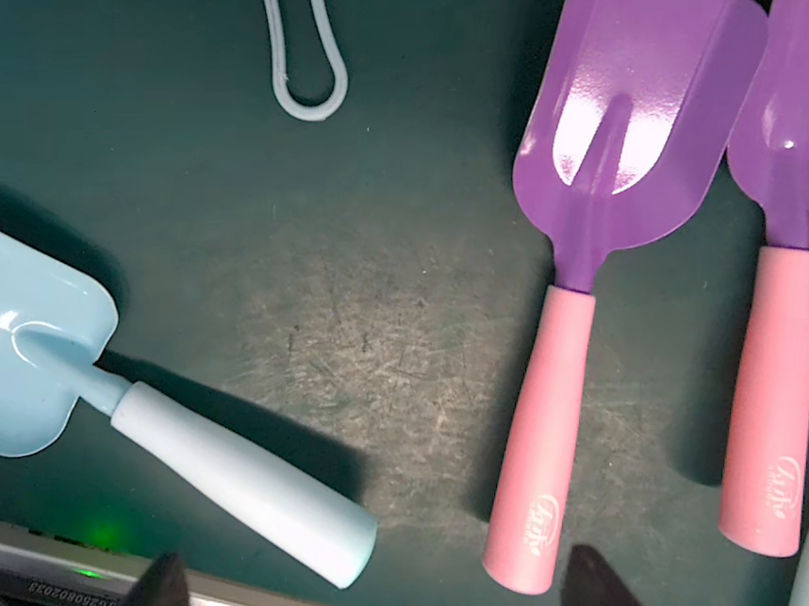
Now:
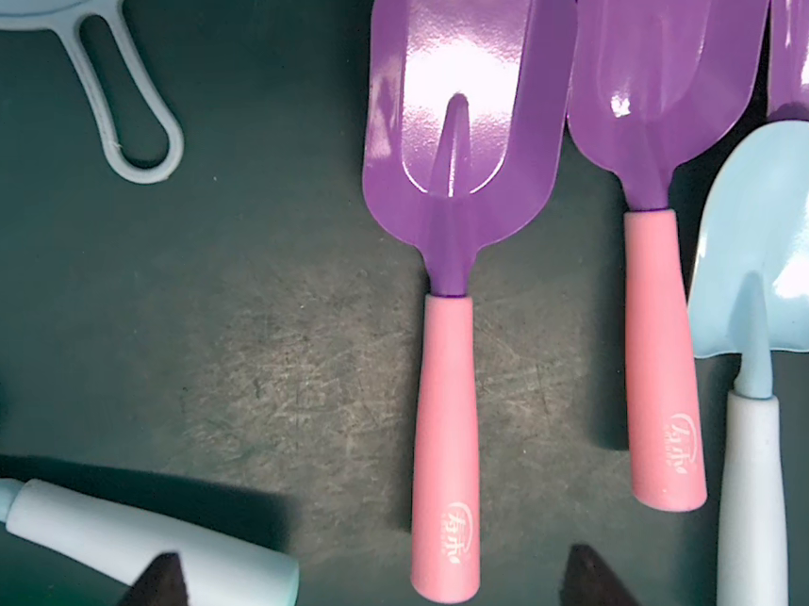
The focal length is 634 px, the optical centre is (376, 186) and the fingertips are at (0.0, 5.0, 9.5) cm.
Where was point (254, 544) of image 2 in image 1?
[337, 493]
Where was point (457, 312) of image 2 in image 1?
[580, 308]
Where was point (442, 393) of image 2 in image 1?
[550, 385]
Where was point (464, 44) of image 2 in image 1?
[643, 45]
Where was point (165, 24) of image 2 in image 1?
out of view
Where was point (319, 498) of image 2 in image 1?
[401, 463]
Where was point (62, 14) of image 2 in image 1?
out of view
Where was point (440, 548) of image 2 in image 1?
[523, 536]
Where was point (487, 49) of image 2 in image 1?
[665, 54]
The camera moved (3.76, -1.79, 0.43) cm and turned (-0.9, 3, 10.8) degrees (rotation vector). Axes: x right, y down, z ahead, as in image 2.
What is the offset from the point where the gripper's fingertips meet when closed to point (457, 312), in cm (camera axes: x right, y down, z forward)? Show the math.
In image 1: (580, 308)
Lens distortion: small
Corrected for the turn = (580, 308) rotated by (0.9, -3, -10.8) degrees = (562, 259)
Shift in x = 562 - 457 = 105 px
Pixels from centre = 562 - 376 = 186 px
Depth = (focal length * move right - pixels from centre * move ahead) / shift = (634 * 3.76 - 186 * 0.43) / 105 = (2383.84 - 79.98) / 105 = 2303.86 / 105 = 21.9 cm
Right of the camera ≈ 2.8 cm
Down from the camera ≈ 4.1 cm
From the fingertips = (right, down, depth) - fingertips = (2.8, 4.1, 21.9) - (0.0, 5.0, 9.5) = (2.8, -0.9, 12.4) cm
Between the fingers? no
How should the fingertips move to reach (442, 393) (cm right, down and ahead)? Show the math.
In image 1: (550, 385)
Lens distortion: small
Corrected for the turn = (550, 385) rotated by (0.9, -3, -10.8) degrees = (547, 339)
Shift in x = 547 - 442 = 105 px
Pixels from centre = 547 - 376 = 171 px
Depth = (focal length * move right - pixels from centre * move ahead) / shift = (634 * 3.76 - 171 * 0.43) / 105 = (2383.84 - 73.53) / 105 = 2310.31 / 105 = 22.0 cm
Right of the camera ≈ 2.3 cm
Down from the camera ≈ 6.7 cm
From the fingertips = (right, down, depth) - fingertips = (2.3, 6.7, 22.0) - (0.0, 5.0, 9.5) = (2.3, 1.7, 12.5) cm
Between the fingers? no
